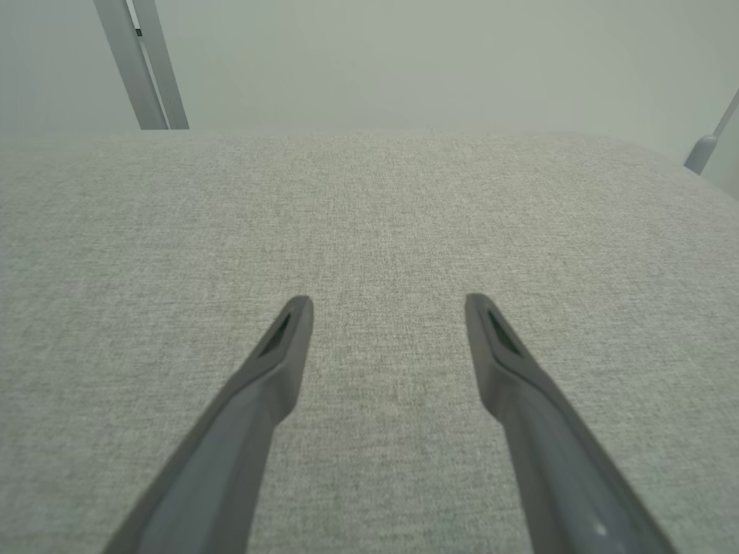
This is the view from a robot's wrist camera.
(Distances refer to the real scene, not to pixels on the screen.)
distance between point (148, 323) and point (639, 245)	238mm
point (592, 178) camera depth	257mm
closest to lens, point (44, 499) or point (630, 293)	point (44, 499)
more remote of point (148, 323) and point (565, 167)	point (565, 167)
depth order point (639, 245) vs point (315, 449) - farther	point (639, 245)
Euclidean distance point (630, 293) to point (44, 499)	227mm
